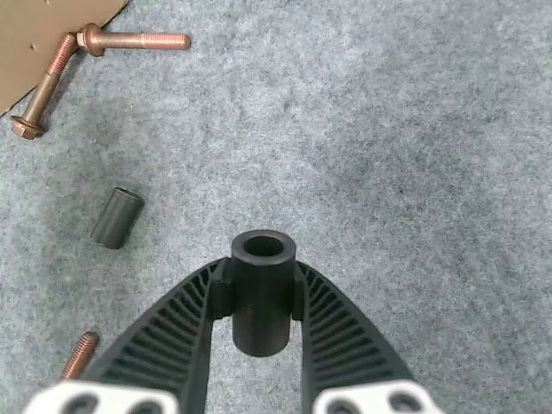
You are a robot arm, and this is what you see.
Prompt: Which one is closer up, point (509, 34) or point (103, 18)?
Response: point (509, 34)

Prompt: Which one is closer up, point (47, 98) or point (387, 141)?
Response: point (387, 141)

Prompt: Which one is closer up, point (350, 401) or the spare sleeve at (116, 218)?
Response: point (350, 401)

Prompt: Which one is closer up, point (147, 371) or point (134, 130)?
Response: point (147, 371)

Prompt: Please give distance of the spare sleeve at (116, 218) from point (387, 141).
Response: 16.4 centimeters

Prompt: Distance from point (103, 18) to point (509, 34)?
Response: 24.7 centimeters

